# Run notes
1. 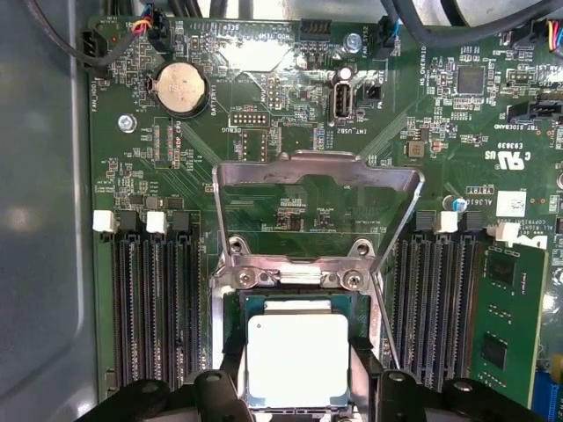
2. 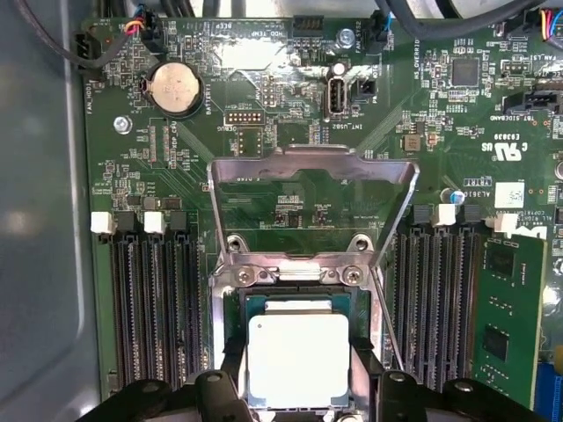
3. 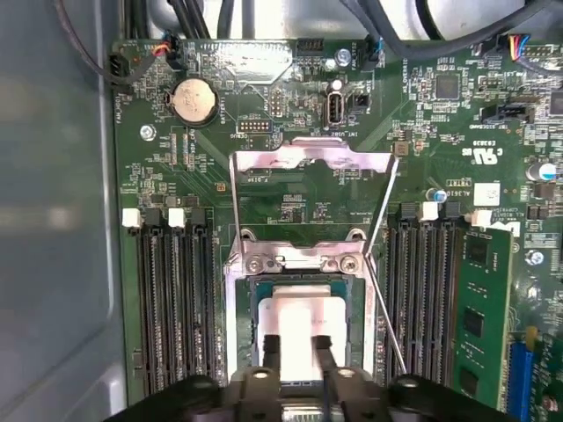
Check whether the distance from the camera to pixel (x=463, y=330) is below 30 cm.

Yes.

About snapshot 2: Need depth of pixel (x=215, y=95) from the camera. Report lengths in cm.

14.8 cm.

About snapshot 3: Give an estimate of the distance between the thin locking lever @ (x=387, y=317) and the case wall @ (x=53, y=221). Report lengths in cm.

15.5 cm.

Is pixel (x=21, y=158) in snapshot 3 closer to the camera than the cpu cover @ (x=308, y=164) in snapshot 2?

Yes.

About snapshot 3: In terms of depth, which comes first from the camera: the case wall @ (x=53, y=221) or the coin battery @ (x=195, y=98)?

The case wall.

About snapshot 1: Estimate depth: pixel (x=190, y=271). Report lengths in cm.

15.2 cm.

